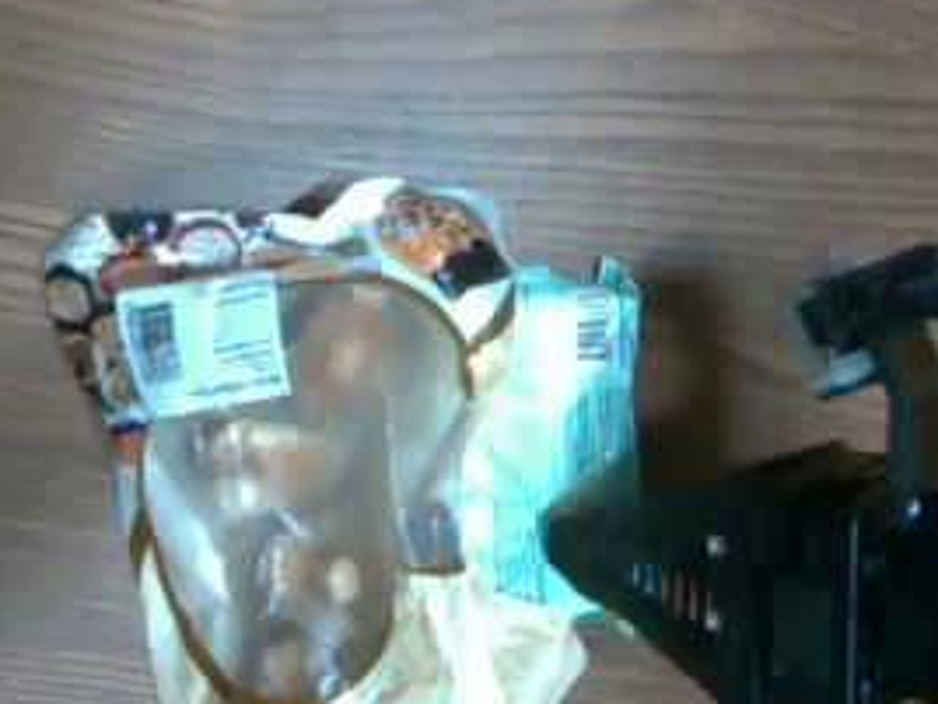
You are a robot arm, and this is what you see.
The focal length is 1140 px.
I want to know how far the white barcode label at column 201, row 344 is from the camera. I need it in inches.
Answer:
roughly 13.4 inches
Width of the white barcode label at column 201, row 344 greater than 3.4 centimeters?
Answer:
yep
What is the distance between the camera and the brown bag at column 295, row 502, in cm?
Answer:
roughly 37.2 centimeters
